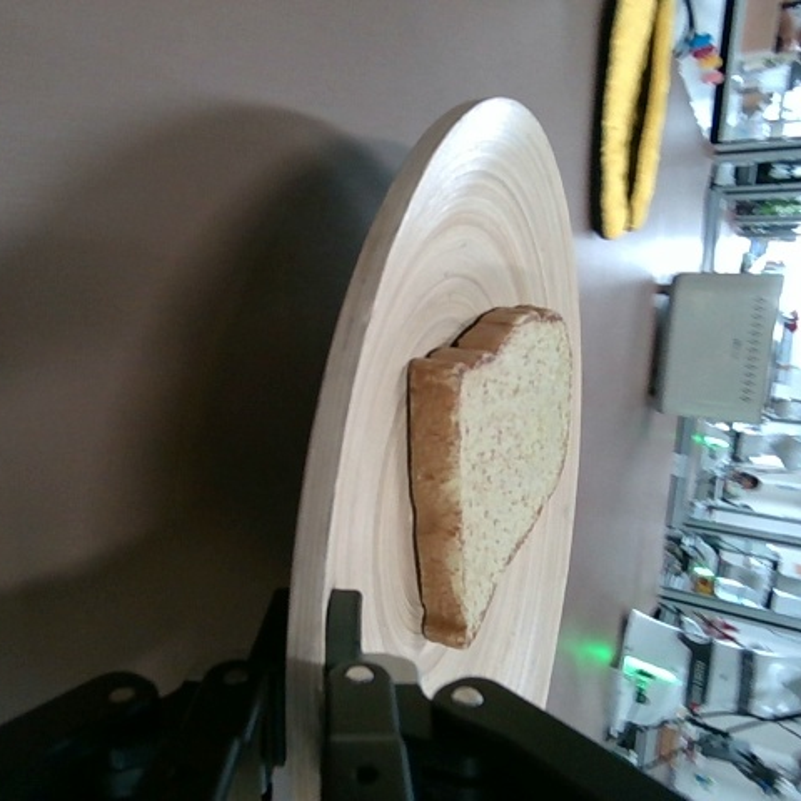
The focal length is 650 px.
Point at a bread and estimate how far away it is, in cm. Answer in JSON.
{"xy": [491, 392], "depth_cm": 23.4}
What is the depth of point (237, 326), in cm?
20.9
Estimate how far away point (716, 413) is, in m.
1.071
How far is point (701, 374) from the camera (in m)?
1.068
